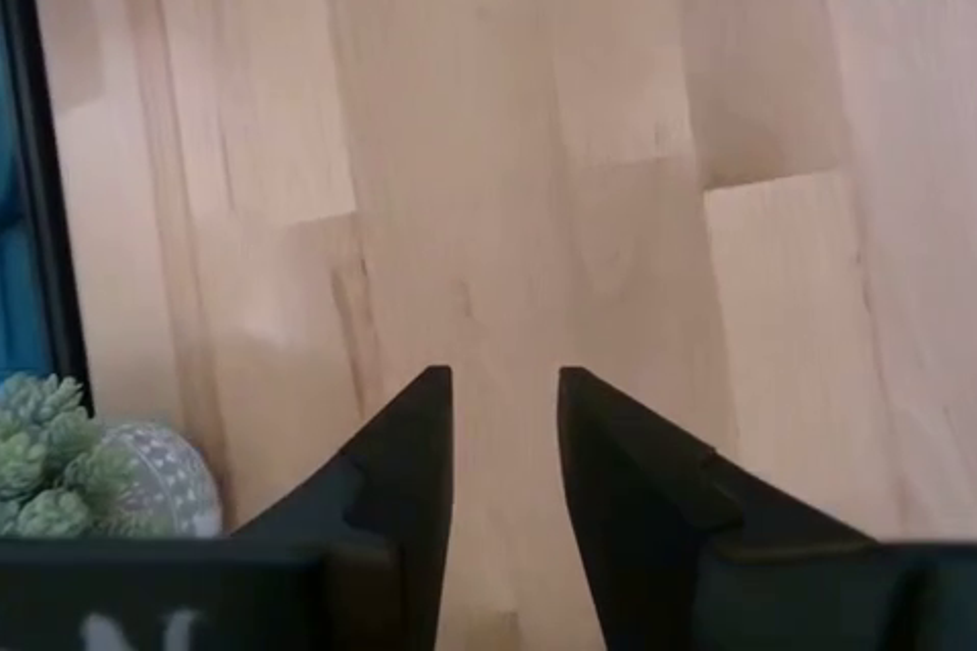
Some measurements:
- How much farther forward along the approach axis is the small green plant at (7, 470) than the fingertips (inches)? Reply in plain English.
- For the fingertips to be even with the small green plant at (7, 470), the arm must advance 4.1 inches.
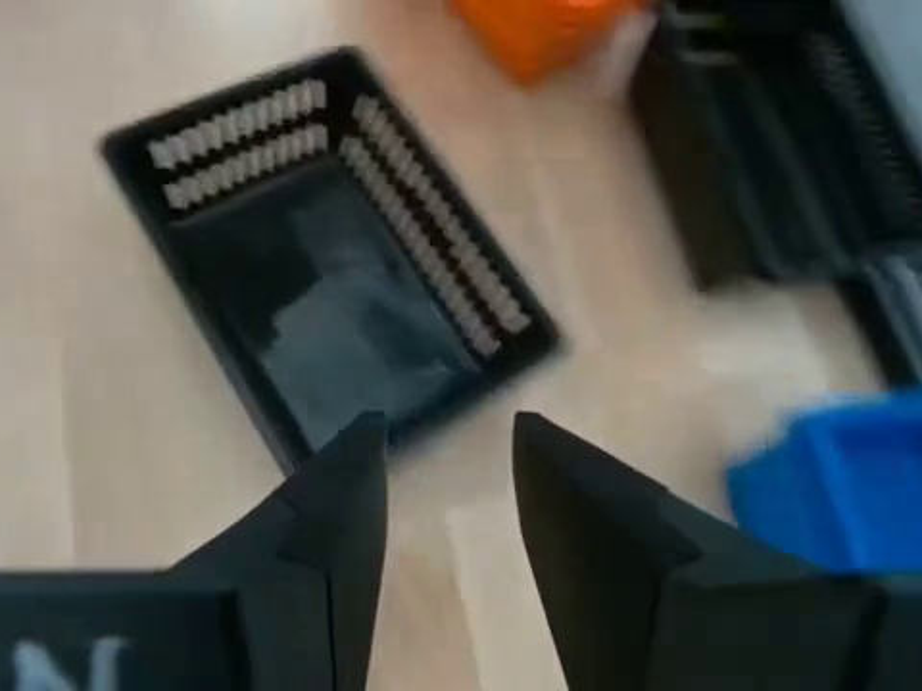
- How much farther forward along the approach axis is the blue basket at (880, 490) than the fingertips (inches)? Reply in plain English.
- For the fingertips to be even with the blue basket at (880, 490), the arm must advance 5.6 inches.
